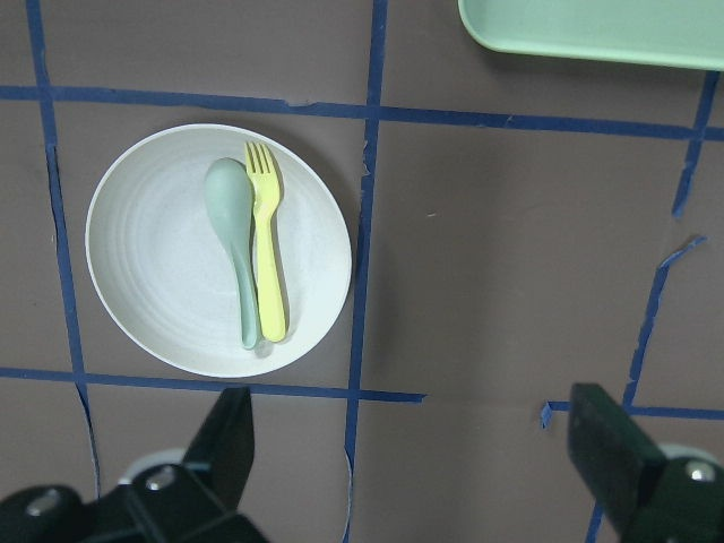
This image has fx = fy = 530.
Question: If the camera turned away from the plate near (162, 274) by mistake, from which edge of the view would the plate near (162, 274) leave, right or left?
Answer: left

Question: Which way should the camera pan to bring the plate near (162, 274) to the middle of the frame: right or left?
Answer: left

